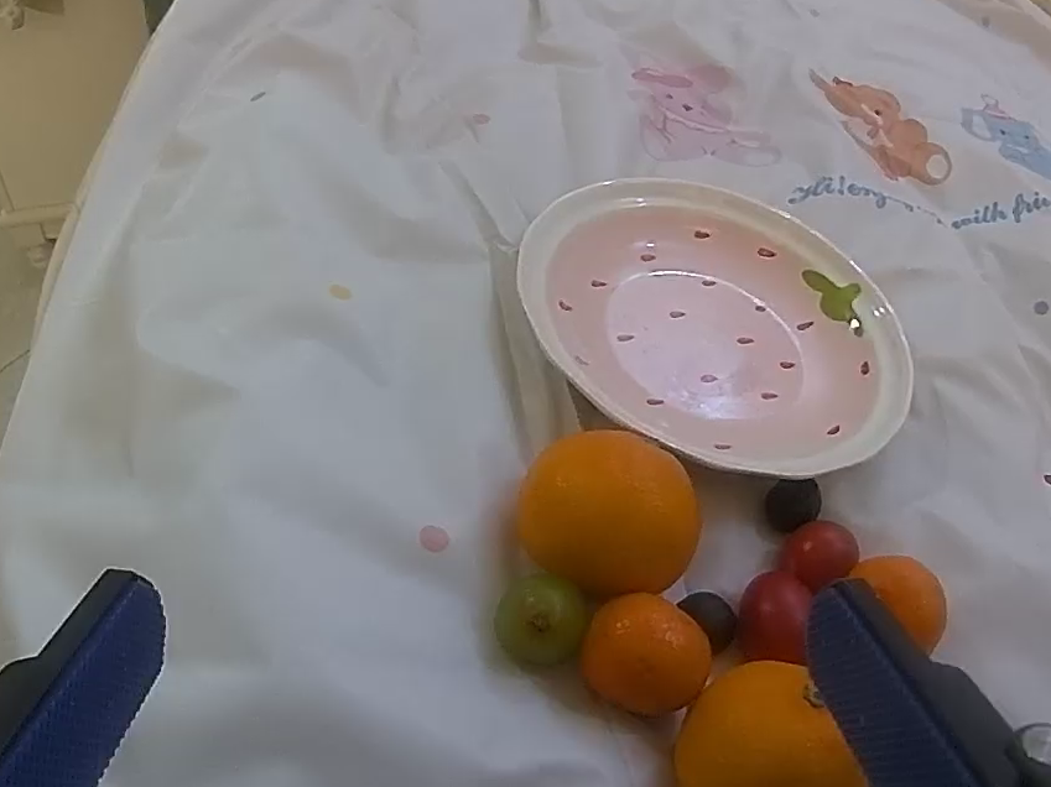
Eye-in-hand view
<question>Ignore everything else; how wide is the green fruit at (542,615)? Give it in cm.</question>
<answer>2.9 cm</answer>
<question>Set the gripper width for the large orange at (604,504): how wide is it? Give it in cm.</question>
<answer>6.2 cm</answer>
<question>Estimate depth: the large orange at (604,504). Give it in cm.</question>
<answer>23.9 cm</answer>
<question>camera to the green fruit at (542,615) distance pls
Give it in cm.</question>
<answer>22.9 cm</answer>
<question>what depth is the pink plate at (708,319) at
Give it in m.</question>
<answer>0.373 m</answer>
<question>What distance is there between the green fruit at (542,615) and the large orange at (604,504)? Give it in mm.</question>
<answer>41 mm</answer>
